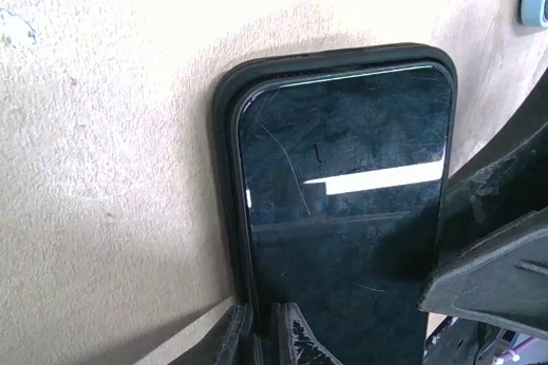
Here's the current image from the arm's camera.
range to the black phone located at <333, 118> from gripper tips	7 centimeters.
